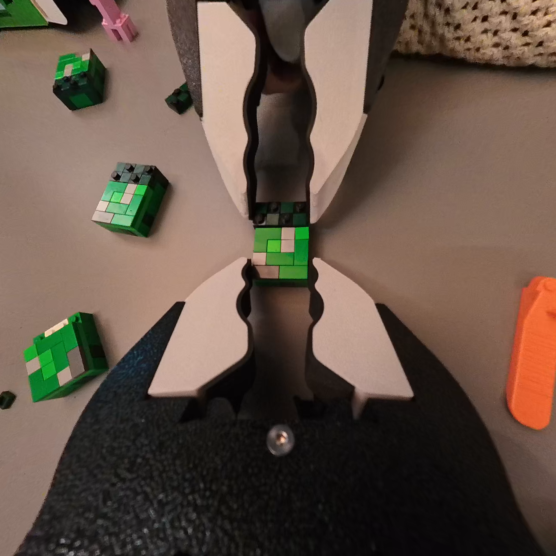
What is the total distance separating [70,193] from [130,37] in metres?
0.182

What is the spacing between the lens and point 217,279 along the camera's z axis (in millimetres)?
107

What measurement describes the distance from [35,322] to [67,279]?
0.034 m

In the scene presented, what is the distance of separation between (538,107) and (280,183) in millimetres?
181

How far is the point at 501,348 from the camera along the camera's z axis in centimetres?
12.1

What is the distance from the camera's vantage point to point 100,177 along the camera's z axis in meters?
0.191

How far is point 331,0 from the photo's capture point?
90 millimetres

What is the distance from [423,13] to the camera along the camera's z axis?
0.154m

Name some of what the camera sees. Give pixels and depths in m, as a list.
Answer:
- orange brick separator (532, 352): 0.114 m
- small green lego block (281, 252): 0.135 m
- table (421, 210): 0.148 m

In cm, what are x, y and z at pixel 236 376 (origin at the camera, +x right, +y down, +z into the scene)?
(-1.2, 2.9, 6.9)

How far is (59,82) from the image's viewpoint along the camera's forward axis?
0.206 meters

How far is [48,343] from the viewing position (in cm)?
13.7

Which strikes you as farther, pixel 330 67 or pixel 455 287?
pixel 455 287

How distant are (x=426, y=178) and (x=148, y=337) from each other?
0.596 ft

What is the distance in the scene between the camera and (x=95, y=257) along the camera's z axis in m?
0.169

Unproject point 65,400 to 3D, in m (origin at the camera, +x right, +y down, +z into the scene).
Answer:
(-0.130, 0.075, 0.142)

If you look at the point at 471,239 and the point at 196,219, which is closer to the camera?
the point at 471,239

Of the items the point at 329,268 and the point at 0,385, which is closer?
the point at 329,268
